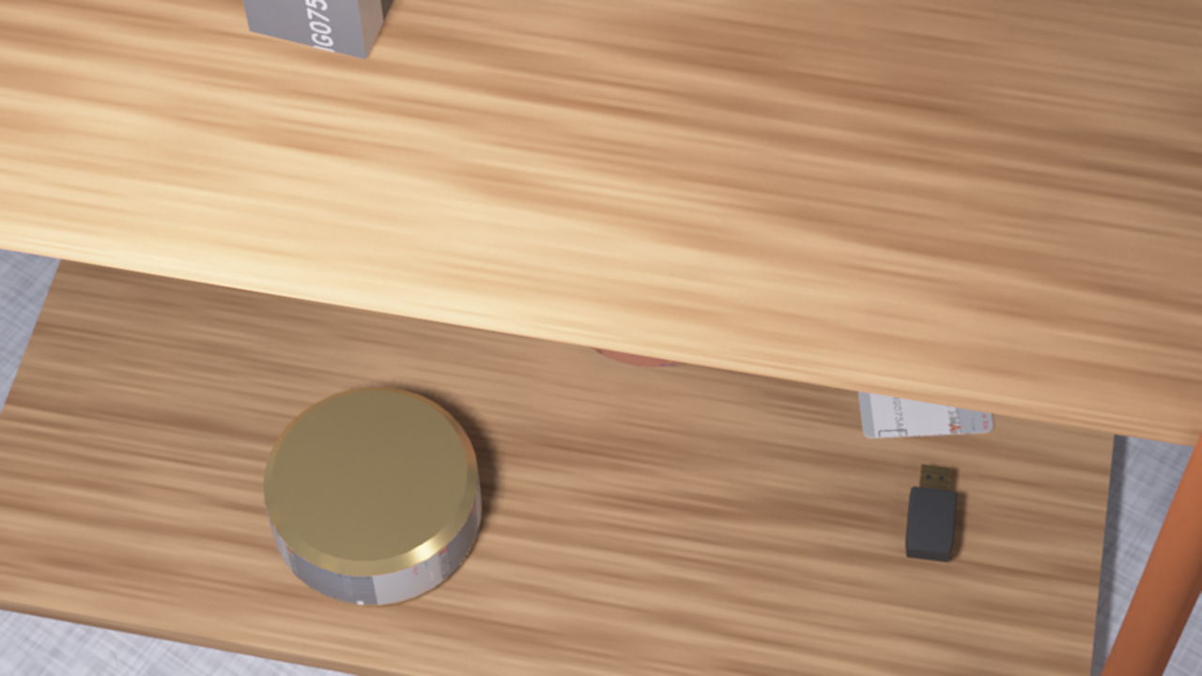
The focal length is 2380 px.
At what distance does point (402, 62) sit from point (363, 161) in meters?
0.04

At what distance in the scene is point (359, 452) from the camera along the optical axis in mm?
943

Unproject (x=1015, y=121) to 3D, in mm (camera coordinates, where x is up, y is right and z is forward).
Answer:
(66, 127, 728)

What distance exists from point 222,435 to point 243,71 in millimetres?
280

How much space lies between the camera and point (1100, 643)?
94.6 centimetres

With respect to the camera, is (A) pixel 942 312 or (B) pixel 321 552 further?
(B) pixel 321 552

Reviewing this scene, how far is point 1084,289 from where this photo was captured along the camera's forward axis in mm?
695

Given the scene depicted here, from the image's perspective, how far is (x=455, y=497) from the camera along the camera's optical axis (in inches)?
36.70

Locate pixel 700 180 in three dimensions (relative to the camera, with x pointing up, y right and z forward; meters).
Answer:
(0.047, 0.030, 0.717)

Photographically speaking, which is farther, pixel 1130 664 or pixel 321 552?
pixel 321 552

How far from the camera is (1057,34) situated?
74.6 cm

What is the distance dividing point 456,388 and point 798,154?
1.025ft

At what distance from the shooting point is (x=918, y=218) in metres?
0.71

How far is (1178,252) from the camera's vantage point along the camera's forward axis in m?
0.70

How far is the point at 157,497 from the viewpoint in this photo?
3.192ft

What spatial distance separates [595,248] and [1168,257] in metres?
0.17

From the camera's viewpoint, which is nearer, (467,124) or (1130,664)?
(467,124)
